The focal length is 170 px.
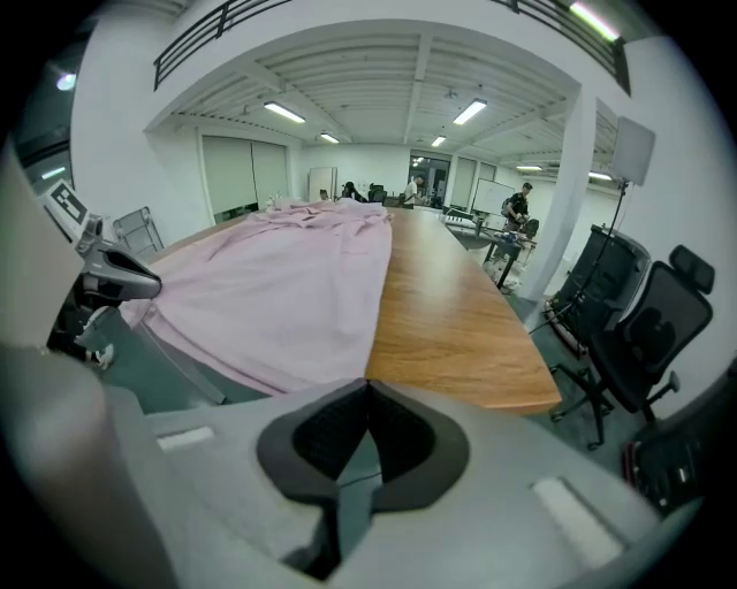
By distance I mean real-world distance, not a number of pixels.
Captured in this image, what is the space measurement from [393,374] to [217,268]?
0.34 meters

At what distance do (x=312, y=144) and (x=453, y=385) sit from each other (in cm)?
732.7

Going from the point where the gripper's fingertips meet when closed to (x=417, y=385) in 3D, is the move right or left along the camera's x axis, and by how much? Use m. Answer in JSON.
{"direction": "right", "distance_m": 0.043}

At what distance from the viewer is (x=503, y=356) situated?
0.469 ft

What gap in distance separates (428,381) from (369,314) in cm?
8.8

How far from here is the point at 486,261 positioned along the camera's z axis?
1.84 metres

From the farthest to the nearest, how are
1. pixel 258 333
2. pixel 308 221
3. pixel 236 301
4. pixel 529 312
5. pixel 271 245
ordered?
1. pixel 529 312
2. pixel 308 221
3. pixel 271 245
4. pixel 236 301
5. pixel 258 333

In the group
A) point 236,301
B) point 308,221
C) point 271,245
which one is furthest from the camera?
point 308,221

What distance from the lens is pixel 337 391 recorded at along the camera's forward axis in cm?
8.5

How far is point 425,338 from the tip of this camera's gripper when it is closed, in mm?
84

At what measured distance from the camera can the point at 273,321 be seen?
6.39 inches

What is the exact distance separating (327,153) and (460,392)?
709.0cm

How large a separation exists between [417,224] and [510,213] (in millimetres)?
3858

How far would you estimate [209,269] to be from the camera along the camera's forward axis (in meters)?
0.26

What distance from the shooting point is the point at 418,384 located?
122 mm

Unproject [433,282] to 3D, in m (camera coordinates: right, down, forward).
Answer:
(0.097, -0.019, 0.255)

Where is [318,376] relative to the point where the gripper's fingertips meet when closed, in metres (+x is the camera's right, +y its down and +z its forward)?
(-0.032, 0.010, 0.016)

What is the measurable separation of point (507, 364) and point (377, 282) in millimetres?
177

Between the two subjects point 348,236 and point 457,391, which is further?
point 348,236

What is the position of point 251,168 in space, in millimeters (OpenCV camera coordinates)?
(-3220, -3455, 3563)

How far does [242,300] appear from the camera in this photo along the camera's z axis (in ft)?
0.61

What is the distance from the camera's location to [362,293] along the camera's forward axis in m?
0.21

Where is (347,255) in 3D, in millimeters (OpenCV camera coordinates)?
(-38, -66, 287)

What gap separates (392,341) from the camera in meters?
0.16

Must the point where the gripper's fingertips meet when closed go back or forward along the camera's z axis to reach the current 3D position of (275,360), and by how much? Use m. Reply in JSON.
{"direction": "forward", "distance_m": 0.023}

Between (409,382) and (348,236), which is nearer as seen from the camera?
(409,382)

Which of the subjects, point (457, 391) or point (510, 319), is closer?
point (457, 391)
